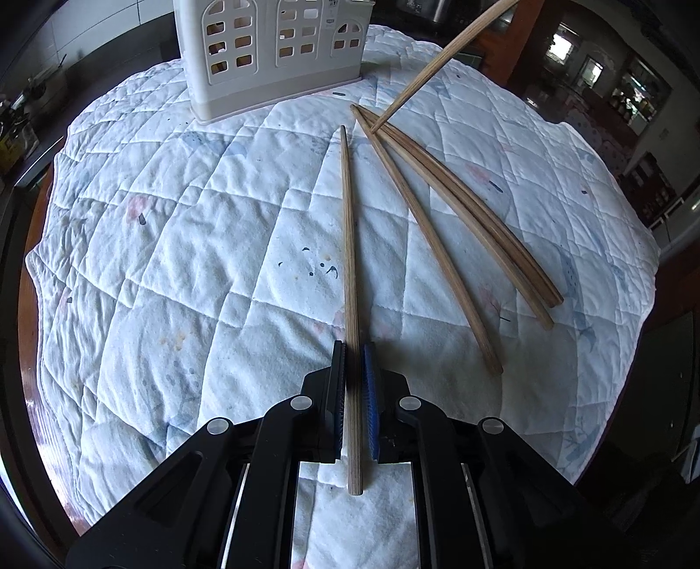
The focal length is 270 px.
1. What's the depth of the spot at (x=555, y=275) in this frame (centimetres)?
16.3 centimetres
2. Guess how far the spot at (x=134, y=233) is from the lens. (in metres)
0.135 metres
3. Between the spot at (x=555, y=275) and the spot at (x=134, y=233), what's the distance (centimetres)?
30.3 centimetres
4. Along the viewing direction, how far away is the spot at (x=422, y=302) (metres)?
0.141 metres
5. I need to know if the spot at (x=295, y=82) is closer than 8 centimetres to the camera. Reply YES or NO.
NO
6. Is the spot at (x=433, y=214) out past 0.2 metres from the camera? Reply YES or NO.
NO
